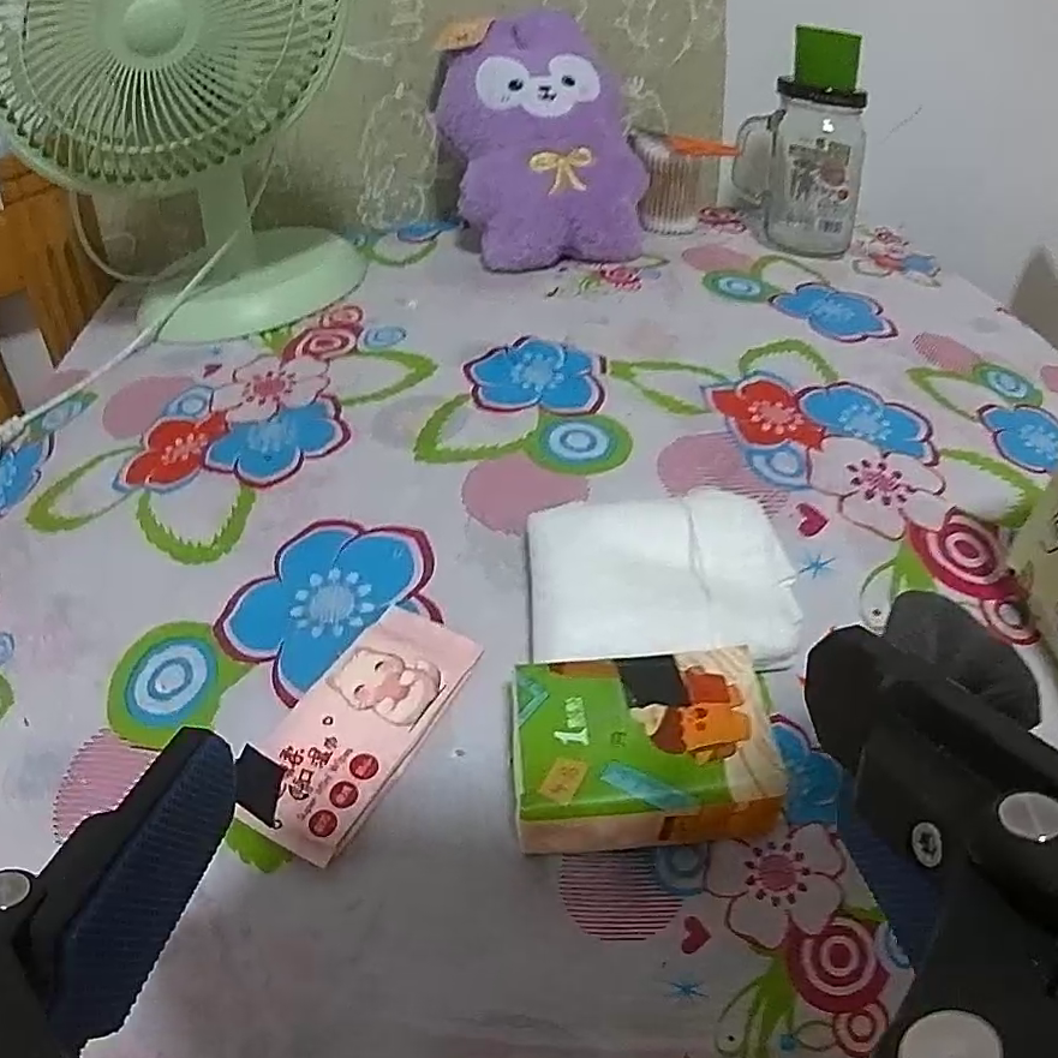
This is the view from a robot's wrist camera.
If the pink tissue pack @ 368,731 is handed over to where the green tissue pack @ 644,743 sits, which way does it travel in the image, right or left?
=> Right
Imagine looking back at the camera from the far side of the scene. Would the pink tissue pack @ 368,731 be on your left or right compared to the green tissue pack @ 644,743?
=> Right
